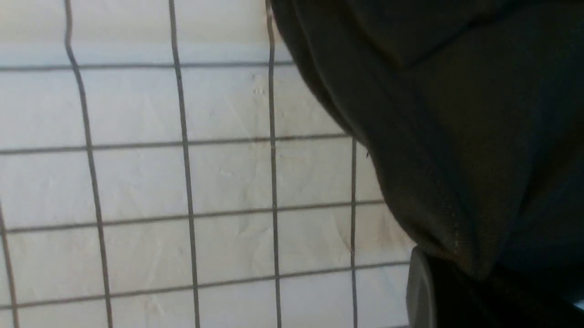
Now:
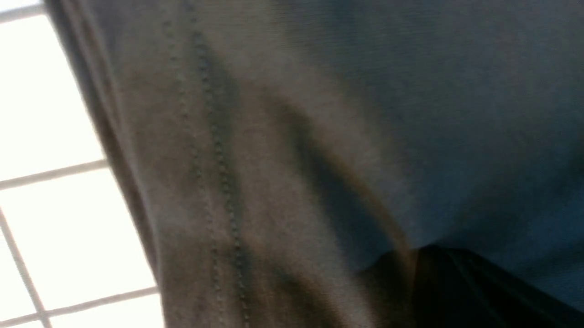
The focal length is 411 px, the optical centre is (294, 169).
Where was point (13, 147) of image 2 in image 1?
out of view
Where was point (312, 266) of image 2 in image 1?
out of view
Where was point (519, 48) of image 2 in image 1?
out of view
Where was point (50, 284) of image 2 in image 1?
out of view
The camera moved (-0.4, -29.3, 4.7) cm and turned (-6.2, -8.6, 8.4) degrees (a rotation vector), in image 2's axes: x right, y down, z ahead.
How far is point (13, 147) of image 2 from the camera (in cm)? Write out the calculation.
In image 1: out of view, so can't triangulate
Estimated depth ≈ 10.4 cm
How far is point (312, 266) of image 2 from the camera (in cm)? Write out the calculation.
In image 1: out of view, so can't triangulate
Estimated depth ≈ 11.0 cm
